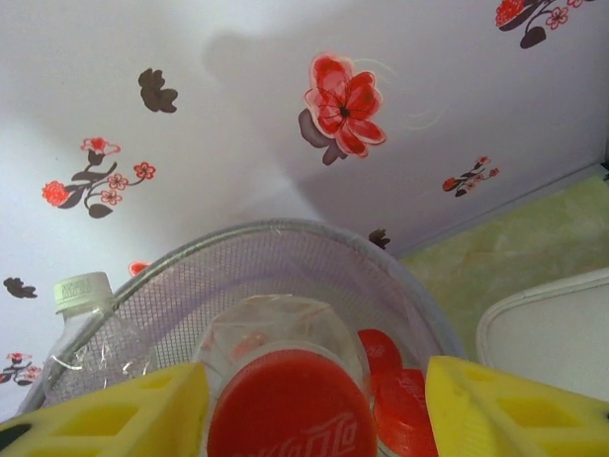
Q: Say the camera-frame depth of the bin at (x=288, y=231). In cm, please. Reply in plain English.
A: It's roughly 22.7 cm from the lens.
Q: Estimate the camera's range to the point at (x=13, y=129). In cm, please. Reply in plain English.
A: The point at (x=13, y=129) sits about 35.3 cm away.
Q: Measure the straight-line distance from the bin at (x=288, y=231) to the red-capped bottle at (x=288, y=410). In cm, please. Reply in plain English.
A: Best guess: 14.7 cm.
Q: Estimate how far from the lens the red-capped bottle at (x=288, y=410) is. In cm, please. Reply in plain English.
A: I'd estimate 8.6 cm.
